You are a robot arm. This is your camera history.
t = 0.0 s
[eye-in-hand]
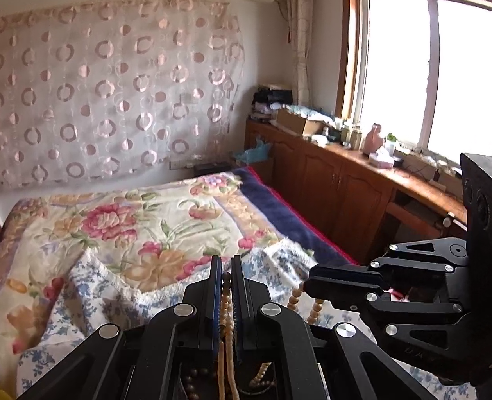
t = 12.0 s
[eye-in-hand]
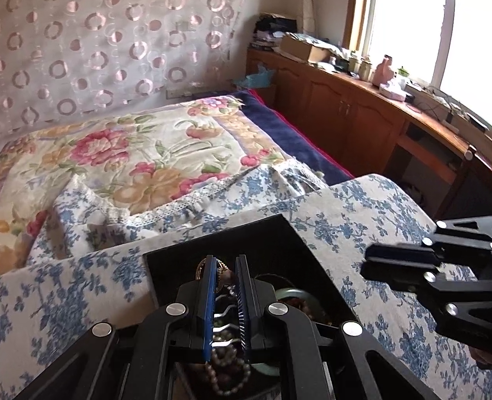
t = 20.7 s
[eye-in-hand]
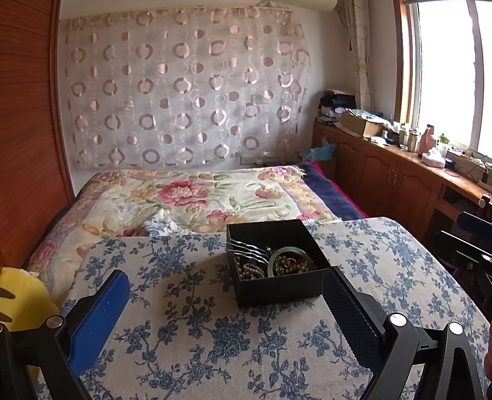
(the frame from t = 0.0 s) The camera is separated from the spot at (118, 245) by 0.86 m.
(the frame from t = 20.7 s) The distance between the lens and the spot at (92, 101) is 1.69 m.
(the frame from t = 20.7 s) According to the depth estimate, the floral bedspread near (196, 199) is 1.20 m from the camera.
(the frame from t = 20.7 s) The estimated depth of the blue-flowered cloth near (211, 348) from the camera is 0.25 m.
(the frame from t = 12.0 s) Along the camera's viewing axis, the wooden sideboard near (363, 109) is 1.22 m out.
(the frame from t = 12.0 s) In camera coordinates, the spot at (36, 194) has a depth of 0.61 m.
